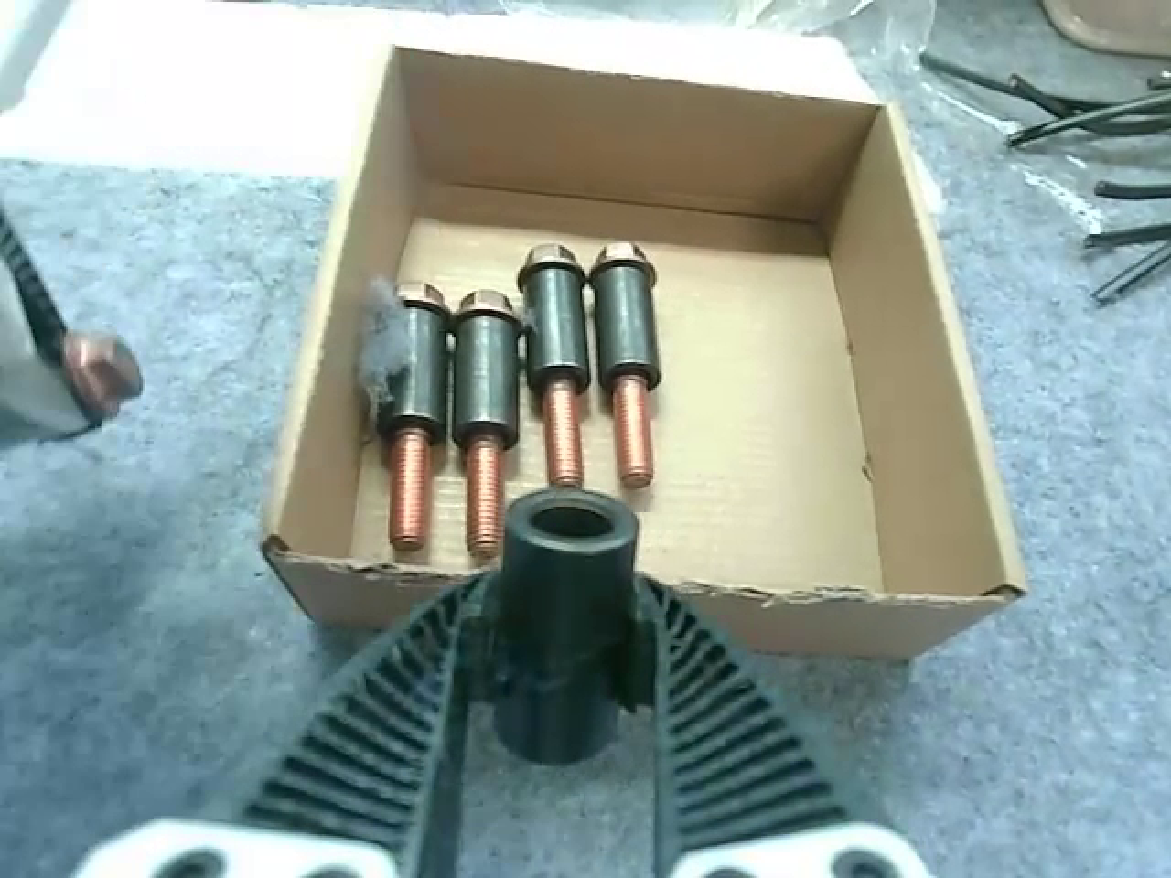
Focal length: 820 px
<question>Before grasping, the arm should get the box at <915, 311> into the image centre. Should the camera yaw right or left?</question>
<answer>right</answer>
<question>Swinging the camera right or left: which one points it more at the box at <915, 311>?</question>
<answer>right</answer>
